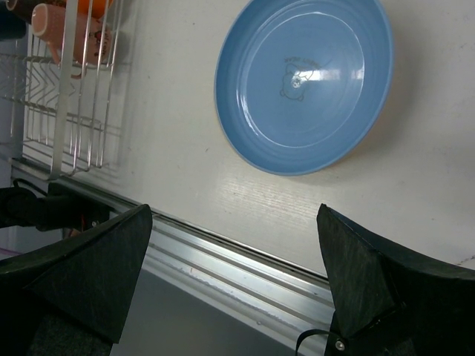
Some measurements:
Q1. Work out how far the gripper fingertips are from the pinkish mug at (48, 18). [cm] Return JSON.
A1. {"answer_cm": 42.1}

